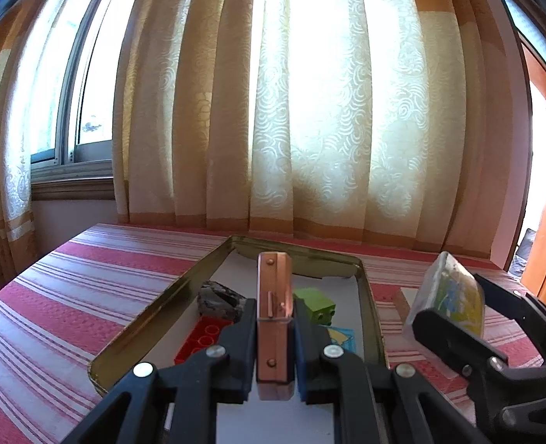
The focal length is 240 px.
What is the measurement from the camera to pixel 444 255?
13.3 centimetres

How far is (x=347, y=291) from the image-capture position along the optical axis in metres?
0.305

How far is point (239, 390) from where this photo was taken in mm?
60

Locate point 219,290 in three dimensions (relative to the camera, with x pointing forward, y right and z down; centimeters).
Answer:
(23.7, -5.6, 7.1)

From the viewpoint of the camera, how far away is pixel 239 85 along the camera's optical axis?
393 mm

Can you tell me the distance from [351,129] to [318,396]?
1.491 ft

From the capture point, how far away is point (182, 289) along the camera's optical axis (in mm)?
226

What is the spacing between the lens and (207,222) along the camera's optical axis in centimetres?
49.5

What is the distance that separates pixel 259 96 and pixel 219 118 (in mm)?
86

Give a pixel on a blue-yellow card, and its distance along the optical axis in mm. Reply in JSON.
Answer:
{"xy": [342, 336], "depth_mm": 182}

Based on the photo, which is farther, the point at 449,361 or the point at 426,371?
the point at 426,371

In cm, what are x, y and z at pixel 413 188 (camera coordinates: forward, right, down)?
(46.4, 31.5, -8.2)

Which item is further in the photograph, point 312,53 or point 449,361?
point 312,53

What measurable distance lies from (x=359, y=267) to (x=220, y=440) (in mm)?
270

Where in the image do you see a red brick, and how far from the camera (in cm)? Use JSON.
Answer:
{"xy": [200, 340], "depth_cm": 17.2}

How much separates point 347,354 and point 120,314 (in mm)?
254

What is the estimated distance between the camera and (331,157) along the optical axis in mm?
459

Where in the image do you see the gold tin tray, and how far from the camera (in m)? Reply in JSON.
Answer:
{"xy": [366, 293], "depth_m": 0.243}

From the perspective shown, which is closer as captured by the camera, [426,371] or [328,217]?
[426,371]

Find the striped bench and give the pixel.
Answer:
[68,291]

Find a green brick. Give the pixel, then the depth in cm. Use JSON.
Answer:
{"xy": [316, 309], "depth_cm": 22.1}

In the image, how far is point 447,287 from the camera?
0.106m
